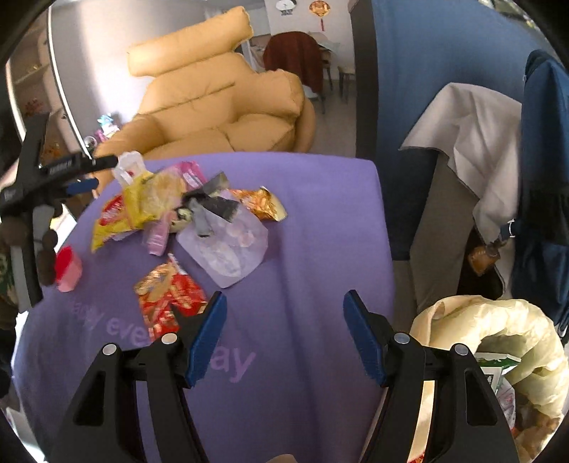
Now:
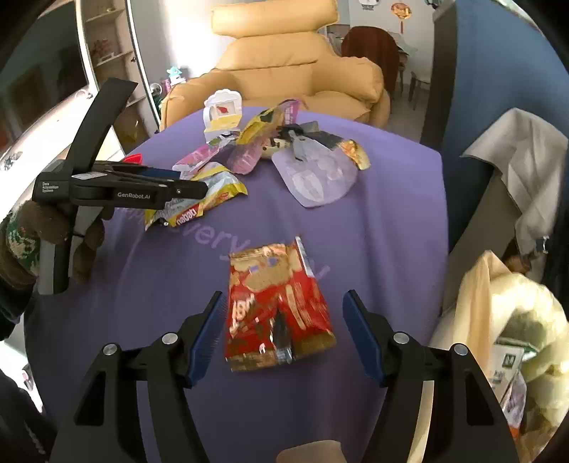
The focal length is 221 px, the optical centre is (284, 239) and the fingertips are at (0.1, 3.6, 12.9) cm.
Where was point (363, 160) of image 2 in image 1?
[278, 209]
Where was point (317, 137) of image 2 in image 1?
[213, 208]
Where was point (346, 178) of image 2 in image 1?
[259, 242]
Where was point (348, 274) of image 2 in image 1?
[273, 359]
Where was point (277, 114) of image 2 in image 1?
[175, 183]
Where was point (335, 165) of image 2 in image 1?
[245, 229]
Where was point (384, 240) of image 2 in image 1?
[310, 309]
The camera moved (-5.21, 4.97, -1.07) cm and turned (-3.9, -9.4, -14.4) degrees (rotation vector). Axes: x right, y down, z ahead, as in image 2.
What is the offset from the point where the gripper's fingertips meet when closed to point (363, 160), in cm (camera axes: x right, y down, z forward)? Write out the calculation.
Match in image 1: (278, 209)
Lens distortion: too large to triangulate
Depth ≈ 23.3 cm
Right of the camera ≈ 9.2 cm
Down from the camera ≈ -9.2 cm
Offset = (right, down, depth) - fingertips = (9.2, -9.2, 23.3) - (0.1, 3.6, 12.9) = (9.1, -12.8, 10.4) cm
Between the fingers? no
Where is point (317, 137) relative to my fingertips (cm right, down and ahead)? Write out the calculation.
Match in image 1: (213, 208)
Lens distortion: too large to triangulate
Depth ≈ 20.0 cm
Right of the camera ≈ 3.2 cm
Down from the camera ≈ -10.1 cm
Offset = (right, down, depth) - fingertips = (3.2, -10.1, 20.0) - (0.1, 3.6, 12.9) = (3.1, -13.7, 7.1) cm
Between the fingers? no
